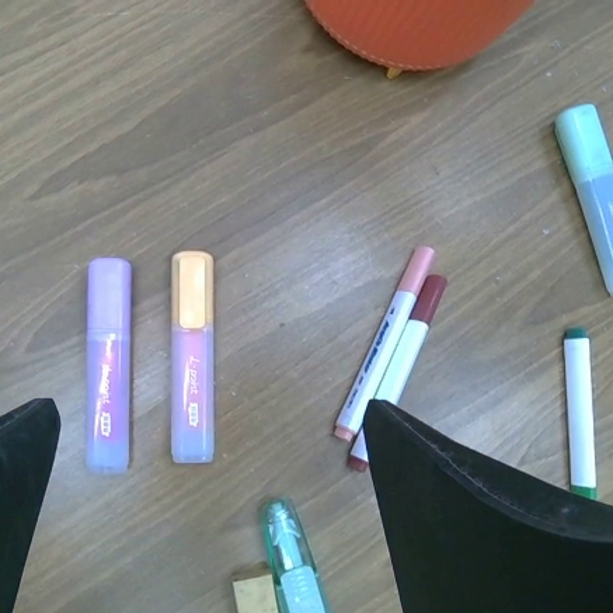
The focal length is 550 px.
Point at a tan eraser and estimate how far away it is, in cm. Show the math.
Position in the image: (254, 592)
Opposite edges: (238, 606), (275, 599)
Apparent size = √((275 - 238)² + (606 - 599)²) = 38 px
True size ≈ 2.0 cm
Distance = focal length × true size / apparent size = 550 × 2.0 / 38 = 28.9 cm
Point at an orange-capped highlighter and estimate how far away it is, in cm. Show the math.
Position in the image: (192, 265)
Opposite edges: (192, 251), (192, 462)
Apparent size = 462 - 251 = 211 px
True size ≈ 11.6 cm
Distance = focal length × true size / apparent size = 550 × 11.6 / 211 = 30.2 cm
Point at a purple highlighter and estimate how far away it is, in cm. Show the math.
Position in the image: (108, 337)
Opposite edges: (107, 472), (109, 258)
Apparent size = √((109 - 107)² + (472 - 258)²) = 214 px
True size ≈ 11.6 cm
Distance = focal length × true size / apparent size = 550 × 11.6 / 214 = 29.8 cm
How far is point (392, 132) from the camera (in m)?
0.338
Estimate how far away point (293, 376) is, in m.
0.320
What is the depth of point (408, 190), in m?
0.335
